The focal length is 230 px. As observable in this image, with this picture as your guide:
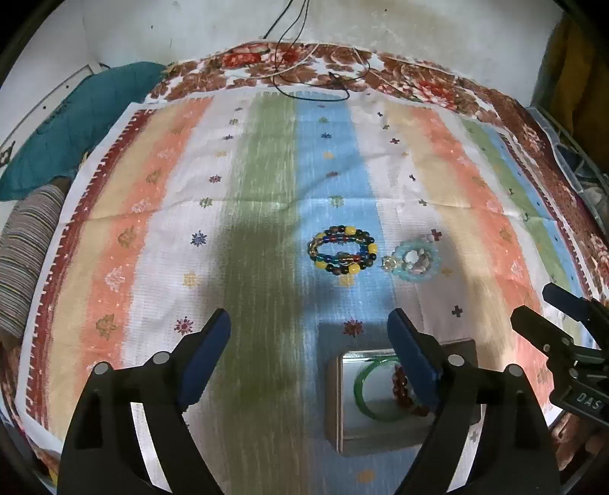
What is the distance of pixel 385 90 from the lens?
0.562m

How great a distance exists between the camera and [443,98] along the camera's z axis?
57.9cm

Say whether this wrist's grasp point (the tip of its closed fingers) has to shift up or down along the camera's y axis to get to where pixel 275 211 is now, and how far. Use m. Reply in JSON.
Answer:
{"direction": "up", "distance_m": 0.089}

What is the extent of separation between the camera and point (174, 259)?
0.266 m

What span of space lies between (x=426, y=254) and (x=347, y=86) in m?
0.551

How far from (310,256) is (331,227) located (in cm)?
5.2

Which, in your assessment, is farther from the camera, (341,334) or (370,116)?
(370,116)

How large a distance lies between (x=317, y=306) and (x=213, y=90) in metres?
0.639

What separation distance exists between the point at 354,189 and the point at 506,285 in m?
0.299

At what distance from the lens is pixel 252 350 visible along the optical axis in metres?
0.220

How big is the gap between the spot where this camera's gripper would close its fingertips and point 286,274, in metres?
0.142

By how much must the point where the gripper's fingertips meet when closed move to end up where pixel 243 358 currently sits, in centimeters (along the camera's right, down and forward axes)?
(-6.6, 7.5, 8.4)

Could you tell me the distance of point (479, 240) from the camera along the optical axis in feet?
1.023

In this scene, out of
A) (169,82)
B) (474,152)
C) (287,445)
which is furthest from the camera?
(169,82)

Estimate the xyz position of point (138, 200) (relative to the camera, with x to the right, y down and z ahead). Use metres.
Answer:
(-0.287, -0.086, 0.313)

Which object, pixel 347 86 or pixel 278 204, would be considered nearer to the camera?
pixel 278 204

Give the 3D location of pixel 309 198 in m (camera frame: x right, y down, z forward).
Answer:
(0.002, -0.076, 0.330)

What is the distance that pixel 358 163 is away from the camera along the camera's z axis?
37.3 centimetres

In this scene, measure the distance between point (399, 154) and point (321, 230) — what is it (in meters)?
0.238

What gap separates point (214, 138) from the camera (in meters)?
0.395

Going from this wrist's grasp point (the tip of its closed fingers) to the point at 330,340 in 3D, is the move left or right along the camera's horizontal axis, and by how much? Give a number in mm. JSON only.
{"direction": "right", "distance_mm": 24}

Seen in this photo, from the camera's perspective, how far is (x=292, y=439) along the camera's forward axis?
17.4 centimetres

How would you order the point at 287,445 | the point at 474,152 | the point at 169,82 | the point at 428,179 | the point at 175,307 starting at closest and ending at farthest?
the point at 287,445 < the point at 175,307 < the point at 428,179 < the point at 474,152 < the point at 169,82

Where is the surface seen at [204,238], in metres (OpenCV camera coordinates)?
(-0.136, -0.017, 0.286)

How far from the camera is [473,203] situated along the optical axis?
353 millimetres

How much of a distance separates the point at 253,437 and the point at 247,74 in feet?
2.723

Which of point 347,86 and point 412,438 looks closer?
point 412,438
